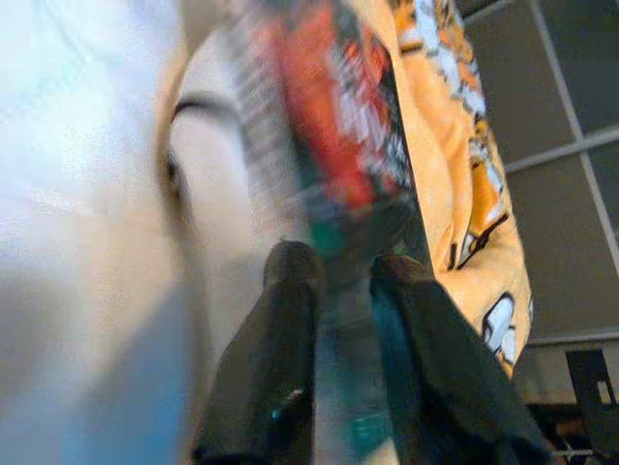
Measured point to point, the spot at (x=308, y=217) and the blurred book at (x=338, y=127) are 5.2 cm apart.
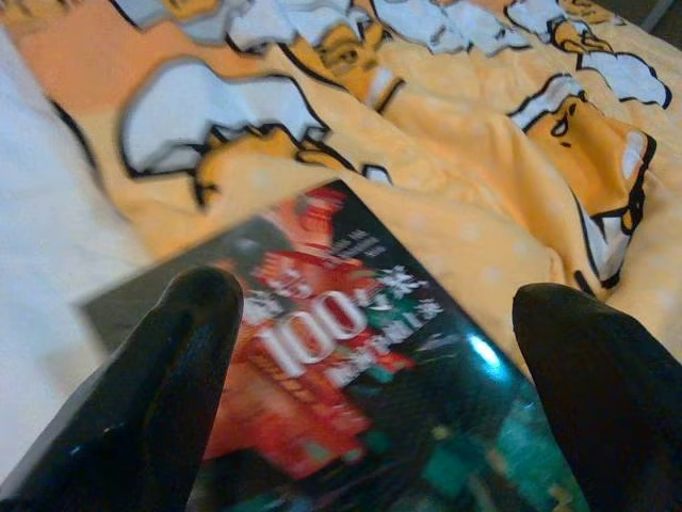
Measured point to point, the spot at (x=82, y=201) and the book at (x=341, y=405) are 17.9 cm apart.
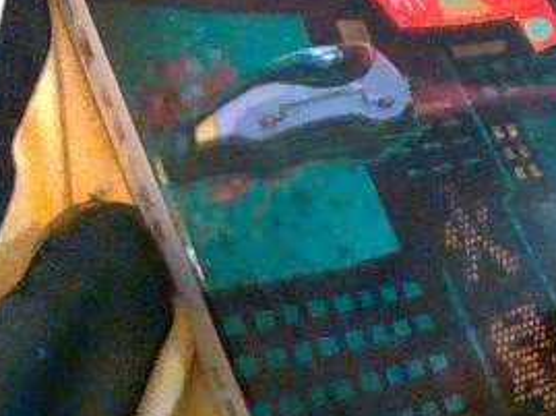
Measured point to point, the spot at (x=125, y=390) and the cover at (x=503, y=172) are 5.0 cm apart.
